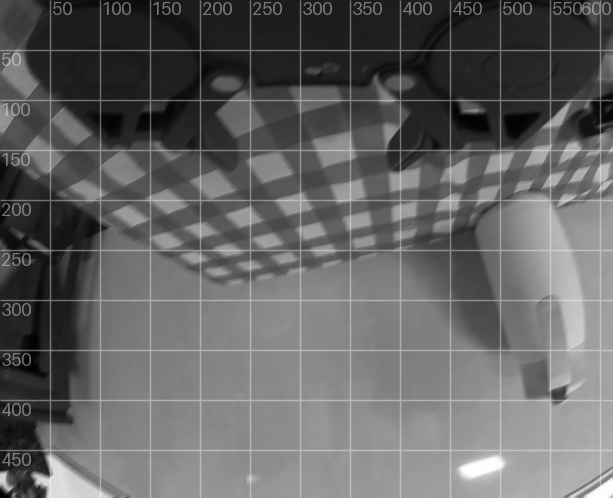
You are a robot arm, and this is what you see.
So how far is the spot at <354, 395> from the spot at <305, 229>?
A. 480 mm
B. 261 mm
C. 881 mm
B.

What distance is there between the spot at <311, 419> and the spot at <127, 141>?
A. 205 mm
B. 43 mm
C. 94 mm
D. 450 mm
D.

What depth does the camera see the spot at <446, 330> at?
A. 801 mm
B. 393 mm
B.

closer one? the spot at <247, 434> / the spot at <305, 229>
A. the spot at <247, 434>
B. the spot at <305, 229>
B.

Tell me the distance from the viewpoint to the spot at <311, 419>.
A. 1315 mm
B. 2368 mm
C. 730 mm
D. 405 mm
D.

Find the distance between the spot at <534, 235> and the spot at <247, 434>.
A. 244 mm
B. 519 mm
B.

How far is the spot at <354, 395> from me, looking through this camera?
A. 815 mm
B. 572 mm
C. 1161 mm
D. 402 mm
D.

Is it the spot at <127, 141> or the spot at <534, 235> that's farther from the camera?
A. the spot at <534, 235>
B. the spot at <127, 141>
A.

